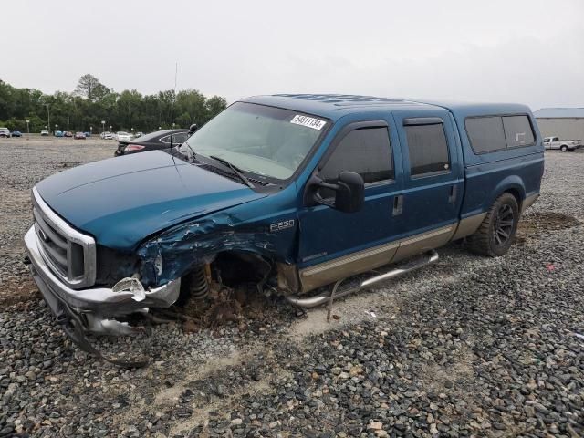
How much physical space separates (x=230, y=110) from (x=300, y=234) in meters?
1.97

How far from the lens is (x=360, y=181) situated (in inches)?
131

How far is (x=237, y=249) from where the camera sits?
11.0 feet

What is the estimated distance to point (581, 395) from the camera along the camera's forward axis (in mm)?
3287

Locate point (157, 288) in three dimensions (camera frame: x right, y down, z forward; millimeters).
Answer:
(-902, 468, 2980)

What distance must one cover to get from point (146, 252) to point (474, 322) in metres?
3.15

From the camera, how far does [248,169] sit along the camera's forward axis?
3.82m

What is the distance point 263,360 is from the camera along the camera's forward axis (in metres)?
3.43

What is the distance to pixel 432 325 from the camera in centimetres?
418

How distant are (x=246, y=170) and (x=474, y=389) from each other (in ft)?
8.12

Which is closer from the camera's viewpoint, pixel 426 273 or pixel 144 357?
pixel 144 357

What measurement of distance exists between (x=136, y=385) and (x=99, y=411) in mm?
305

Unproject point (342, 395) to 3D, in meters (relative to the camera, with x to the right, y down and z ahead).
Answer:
(0.36, 1.24, 3.12)

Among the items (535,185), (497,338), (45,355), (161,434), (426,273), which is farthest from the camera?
(535,185)

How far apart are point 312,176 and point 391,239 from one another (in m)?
1.27

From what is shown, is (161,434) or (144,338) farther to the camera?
(144,338)

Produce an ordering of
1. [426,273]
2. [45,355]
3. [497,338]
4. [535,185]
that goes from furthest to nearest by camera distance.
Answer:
[535,185], [426,273], [497,338], [45,355]

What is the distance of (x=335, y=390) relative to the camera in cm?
317

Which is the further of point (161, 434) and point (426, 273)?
point (426, 273)

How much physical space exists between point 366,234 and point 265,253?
1107 mm

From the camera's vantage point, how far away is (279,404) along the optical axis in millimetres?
2977

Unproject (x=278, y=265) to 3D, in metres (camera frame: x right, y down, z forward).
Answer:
(-0.11, 0.40, 3.77)

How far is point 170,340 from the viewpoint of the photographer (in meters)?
3.52
